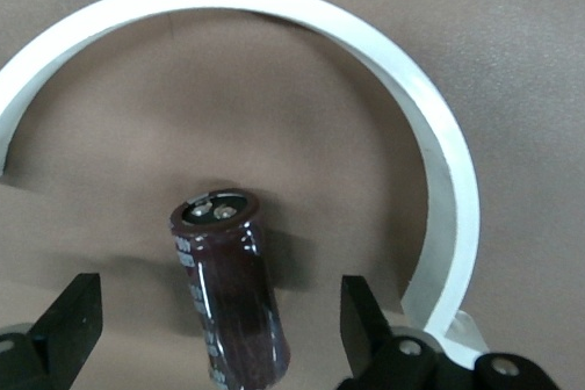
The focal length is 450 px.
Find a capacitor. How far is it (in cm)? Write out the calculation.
Pixel: (231, 288)
Opposite edges: (194, 303), (270, 282)
Size in the image = √((270 - 194)² + (303 - 282)²) = 79 px
Real size ≈ 2.5 cm
Distance from the camera = focal length × real size / size in the image = 450 × 2.5 / 79 = 14.2 cm
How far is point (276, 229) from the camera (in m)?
0.16
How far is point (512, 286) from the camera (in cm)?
16.9
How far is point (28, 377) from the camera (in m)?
0.09
